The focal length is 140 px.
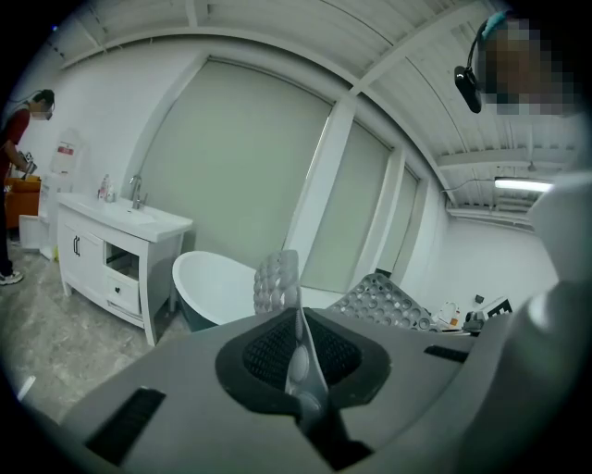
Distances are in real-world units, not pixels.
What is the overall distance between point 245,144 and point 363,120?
4.829 feet

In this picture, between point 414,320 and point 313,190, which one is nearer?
point 414,320

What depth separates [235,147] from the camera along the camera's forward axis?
1.075 metres

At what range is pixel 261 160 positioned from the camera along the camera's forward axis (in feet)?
3.837

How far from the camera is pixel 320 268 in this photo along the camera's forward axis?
1.566 m

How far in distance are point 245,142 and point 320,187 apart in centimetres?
81.8

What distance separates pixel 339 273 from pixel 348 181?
110.4cm

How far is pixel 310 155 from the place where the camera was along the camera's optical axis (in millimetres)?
1299

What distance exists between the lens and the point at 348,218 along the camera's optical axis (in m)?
1.564

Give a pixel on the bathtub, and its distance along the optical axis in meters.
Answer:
[218,282], 0.904 meters

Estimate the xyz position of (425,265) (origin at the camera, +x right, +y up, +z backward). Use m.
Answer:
(2.431, -0.537, -2.064)

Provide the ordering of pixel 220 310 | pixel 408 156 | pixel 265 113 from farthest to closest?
pixel 408 156 → pixel 265 113 → pixel 220 310

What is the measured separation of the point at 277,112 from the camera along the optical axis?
1118 millimetres

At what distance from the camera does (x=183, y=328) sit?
2.764 feet

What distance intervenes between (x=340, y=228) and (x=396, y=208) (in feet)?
3.498

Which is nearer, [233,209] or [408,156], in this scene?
[233,209]

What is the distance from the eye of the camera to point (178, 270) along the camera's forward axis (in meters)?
0.549

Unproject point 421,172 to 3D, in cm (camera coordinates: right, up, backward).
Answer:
(207.0, 107.8, -175.5)
